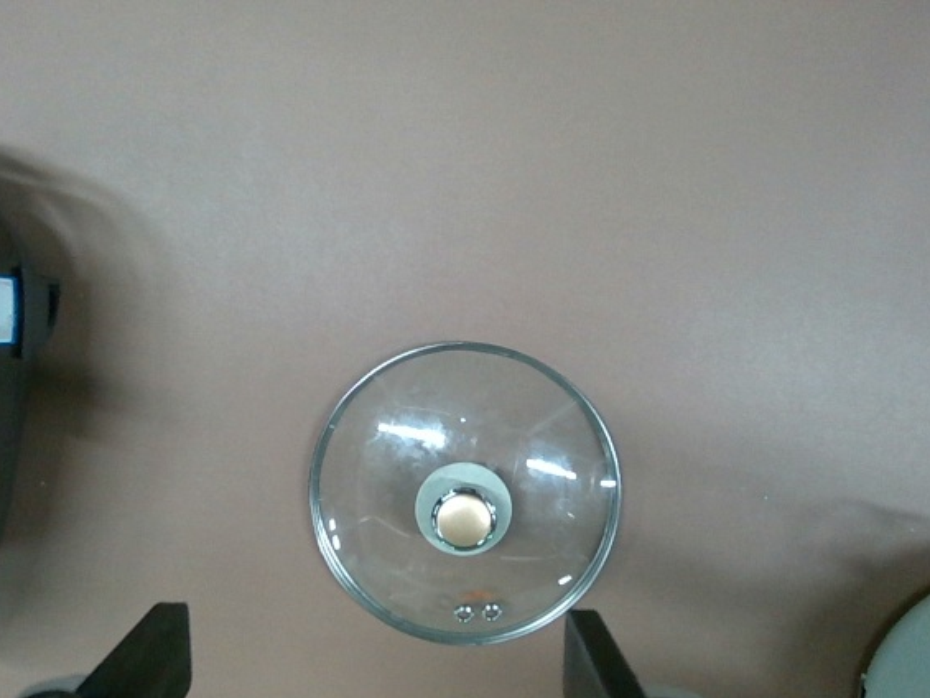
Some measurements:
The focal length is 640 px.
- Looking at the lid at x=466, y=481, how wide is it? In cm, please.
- 24.1cm.
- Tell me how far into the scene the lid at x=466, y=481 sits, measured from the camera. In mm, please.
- 457mm.
